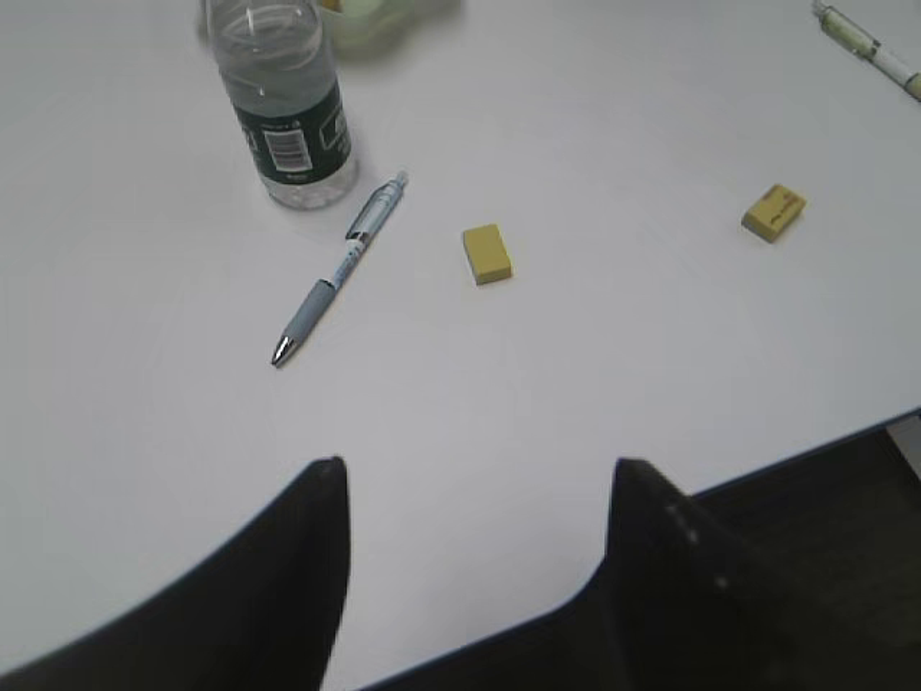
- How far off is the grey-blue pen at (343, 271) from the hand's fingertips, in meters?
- Estimated at 0.300 m.
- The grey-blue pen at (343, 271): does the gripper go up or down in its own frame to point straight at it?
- Move down.
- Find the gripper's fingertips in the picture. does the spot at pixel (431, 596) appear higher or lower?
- The spot at pixel (431, 596) is lower in the picture.
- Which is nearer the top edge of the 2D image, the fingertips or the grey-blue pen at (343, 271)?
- The grey-blue pen at (343, 271) is closer to the top edge than the fingertips.
